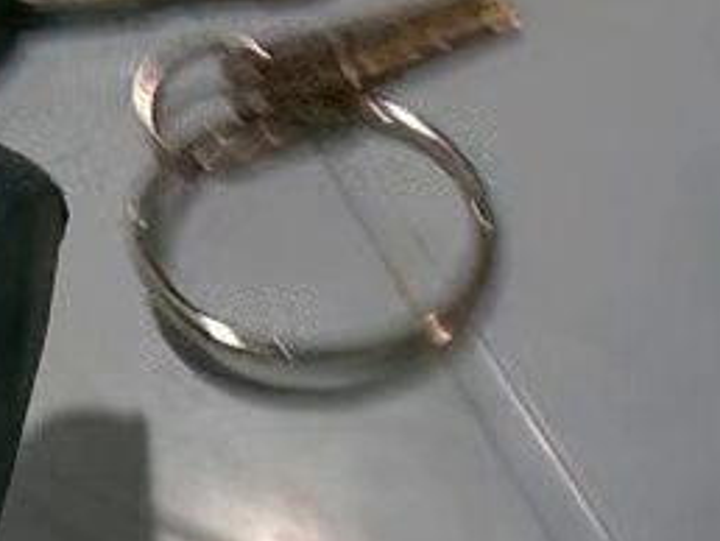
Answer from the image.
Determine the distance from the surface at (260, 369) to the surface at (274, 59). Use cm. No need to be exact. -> 5 cm
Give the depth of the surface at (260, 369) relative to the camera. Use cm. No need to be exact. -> 13 cm
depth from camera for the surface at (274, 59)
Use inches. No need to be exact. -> 6 in
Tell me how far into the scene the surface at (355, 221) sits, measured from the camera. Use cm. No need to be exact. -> 14 cm
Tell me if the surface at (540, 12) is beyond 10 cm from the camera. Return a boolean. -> true
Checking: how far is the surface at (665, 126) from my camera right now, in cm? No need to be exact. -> 15 cm
